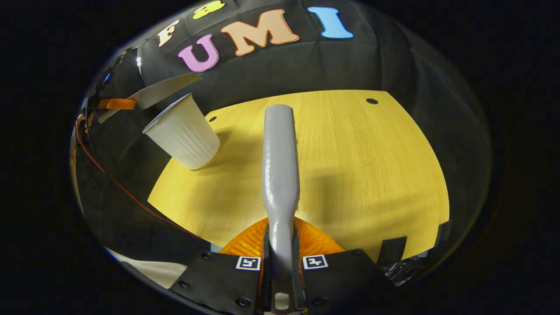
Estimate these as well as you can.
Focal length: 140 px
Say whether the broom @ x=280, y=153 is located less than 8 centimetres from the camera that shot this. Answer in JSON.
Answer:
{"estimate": false}
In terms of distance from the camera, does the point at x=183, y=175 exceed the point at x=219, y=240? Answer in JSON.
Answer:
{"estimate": true}
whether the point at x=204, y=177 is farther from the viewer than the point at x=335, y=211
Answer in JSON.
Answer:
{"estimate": true}
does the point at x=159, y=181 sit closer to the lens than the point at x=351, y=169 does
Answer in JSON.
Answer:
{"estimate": false}
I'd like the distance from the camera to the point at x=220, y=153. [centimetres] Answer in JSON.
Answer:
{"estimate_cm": 37.0}
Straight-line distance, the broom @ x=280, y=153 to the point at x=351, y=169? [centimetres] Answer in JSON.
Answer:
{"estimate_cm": 17.8}
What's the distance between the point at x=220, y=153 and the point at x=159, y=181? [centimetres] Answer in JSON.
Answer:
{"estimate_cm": 31.1}
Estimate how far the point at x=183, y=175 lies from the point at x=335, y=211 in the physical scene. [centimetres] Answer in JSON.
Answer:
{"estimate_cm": 40.7}
